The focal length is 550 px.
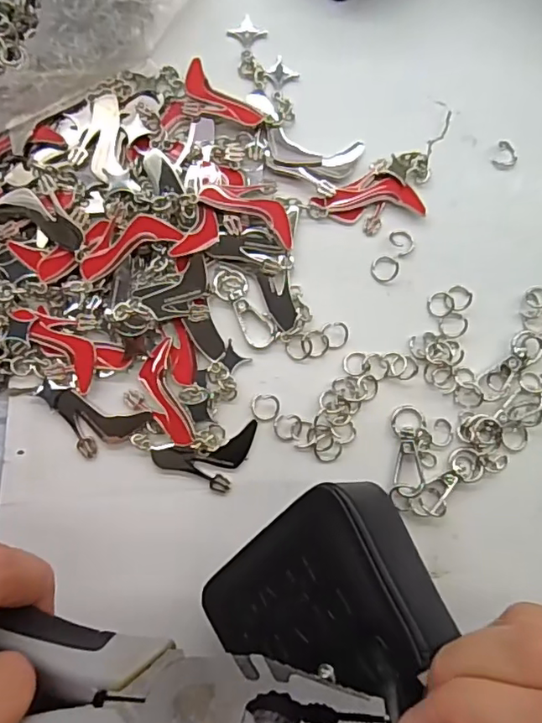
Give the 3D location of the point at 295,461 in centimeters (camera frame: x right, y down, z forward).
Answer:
(1.1, 4.5, 24.6)

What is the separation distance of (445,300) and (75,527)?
19.3 centimetres

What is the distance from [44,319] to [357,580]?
6.50 inches

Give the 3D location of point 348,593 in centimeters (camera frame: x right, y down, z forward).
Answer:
(2.4, 7.3, 17.3)

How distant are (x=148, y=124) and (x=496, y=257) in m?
0.175

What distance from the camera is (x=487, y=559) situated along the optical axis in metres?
0.245

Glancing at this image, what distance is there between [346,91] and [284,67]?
3.2 centimetres

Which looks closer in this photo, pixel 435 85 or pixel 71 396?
pixel 71 396

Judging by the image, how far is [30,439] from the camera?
23.8 cm

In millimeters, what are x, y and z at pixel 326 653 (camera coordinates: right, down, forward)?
(18, 93, 176)

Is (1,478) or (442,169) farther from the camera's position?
(442,169)

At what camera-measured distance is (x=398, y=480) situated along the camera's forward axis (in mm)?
245

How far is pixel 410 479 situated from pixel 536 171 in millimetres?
162

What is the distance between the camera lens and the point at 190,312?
24.5 cm

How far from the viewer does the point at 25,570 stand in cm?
15.5

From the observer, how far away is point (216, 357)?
0.245m

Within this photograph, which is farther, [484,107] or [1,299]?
[484,107]

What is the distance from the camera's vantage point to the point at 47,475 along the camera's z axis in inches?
9.27

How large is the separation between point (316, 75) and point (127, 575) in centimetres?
24.6

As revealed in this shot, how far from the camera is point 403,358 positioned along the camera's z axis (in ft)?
0.829

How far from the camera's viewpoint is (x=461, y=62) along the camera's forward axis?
27.6cm
